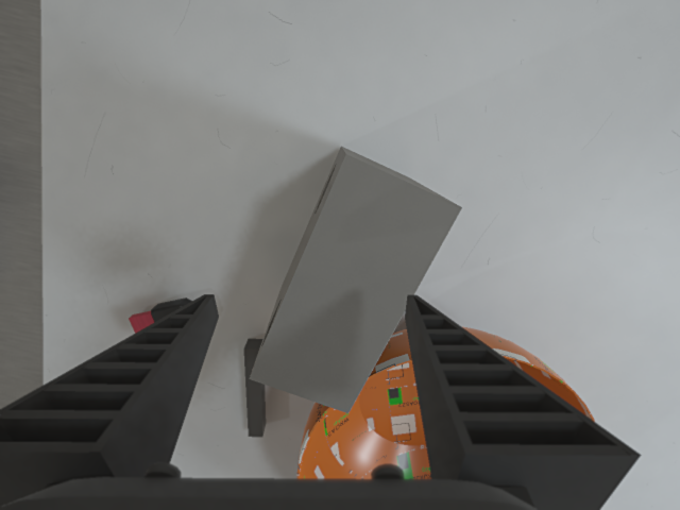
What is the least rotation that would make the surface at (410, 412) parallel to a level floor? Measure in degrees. 0
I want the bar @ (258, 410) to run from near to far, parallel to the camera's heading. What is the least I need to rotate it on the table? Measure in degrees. 5
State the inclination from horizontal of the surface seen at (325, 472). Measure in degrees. 65
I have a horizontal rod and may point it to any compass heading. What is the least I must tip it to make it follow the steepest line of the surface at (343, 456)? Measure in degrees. 45
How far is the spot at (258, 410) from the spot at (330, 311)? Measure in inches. 6.5
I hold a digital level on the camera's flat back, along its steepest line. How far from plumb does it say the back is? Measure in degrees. 72
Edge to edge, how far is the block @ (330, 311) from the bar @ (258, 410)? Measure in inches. 1.7
